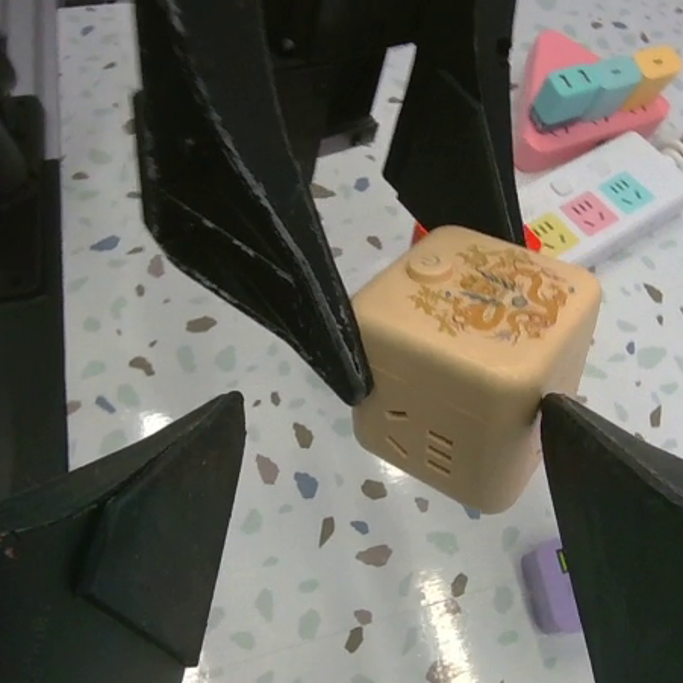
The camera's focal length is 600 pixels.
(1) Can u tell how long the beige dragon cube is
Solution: 7.3 centimetres
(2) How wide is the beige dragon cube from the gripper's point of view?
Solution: 4.8 centimetres
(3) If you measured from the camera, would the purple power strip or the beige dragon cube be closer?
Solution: The beige dragon cube
